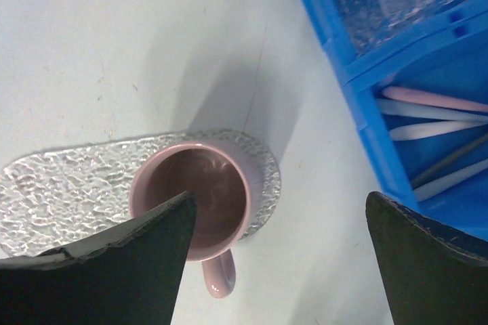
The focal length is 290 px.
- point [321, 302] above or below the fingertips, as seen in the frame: below
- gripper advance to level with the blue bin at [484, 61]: 0.199 metres
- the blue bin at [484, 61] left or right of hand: right
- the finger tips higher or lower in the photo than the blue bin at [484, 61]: lower
